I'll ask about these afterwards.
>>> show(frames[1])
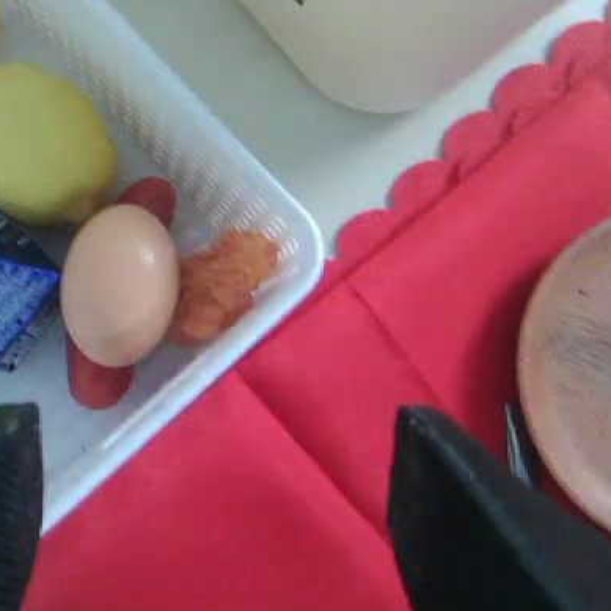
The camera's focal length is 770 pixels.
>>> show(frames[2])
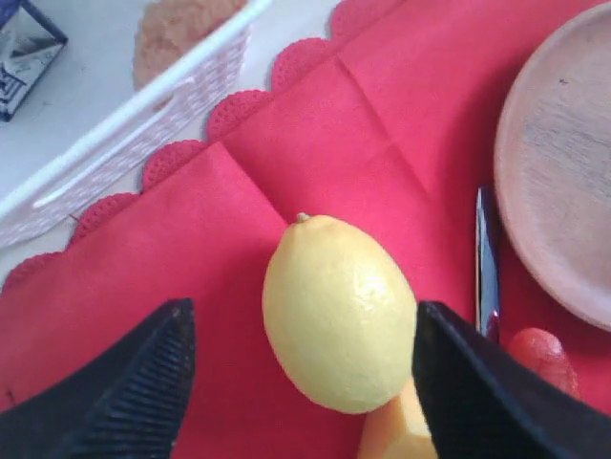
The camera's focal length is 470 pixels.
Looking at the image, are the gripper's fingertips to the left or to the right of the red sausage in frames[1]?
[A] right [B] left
[A]
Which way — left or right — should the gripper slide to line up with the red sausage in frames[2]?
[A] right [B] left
[A]
